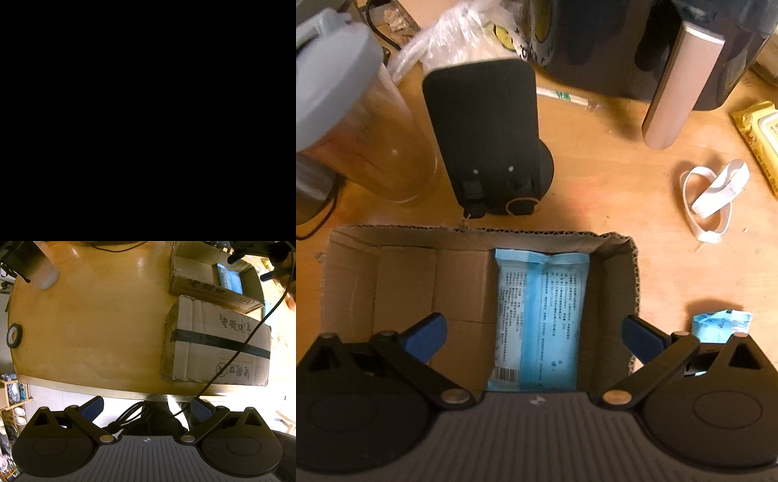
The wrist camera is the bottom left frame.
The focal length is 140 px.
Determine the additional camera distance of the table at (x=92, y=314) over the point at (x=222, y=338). 7.5cm
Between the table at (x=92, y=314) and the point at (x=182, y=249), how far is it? 27.4cm
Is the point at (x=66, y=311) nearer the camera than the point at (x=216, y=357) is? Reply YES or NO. NO
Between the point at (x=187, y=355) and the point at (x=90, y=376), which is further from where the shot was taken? The point at (x=90, y=376)
